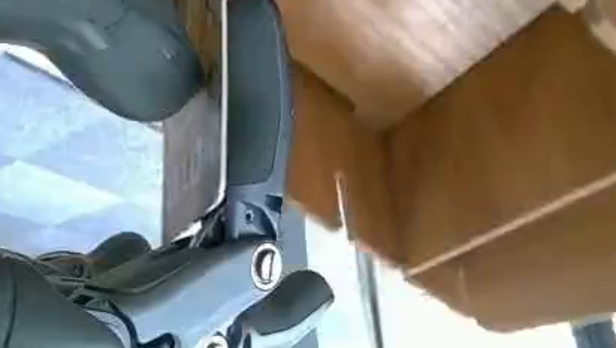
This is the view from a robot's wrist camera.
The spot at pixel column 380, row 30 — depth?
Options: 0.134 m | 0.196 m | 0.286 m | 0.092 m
0.196 m
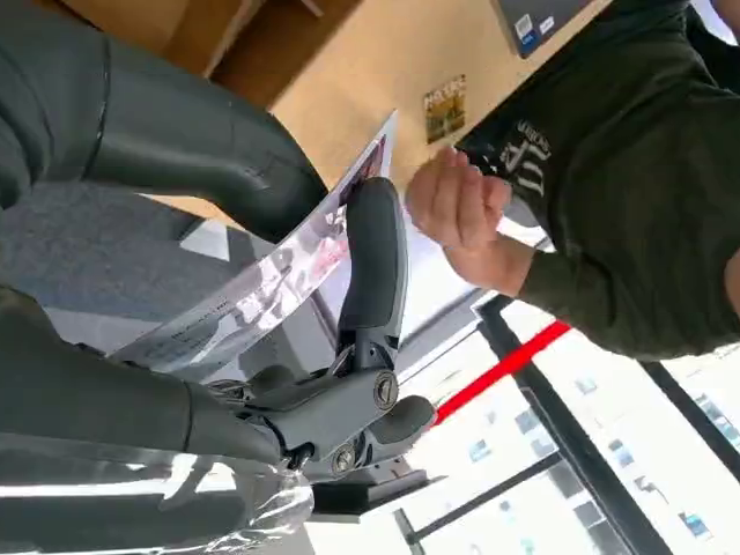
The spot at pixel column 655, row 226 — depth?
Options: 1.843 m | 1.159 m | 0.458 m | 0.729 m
0.729 m
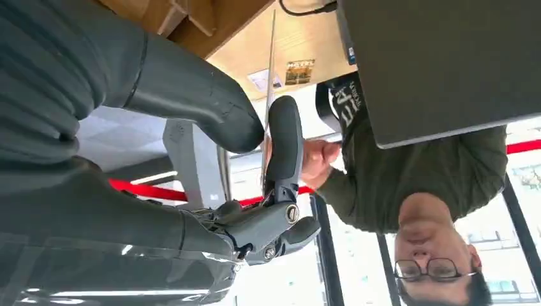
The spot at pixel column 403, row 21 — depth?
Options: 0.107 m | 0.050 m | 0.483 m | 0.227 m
0.227 m
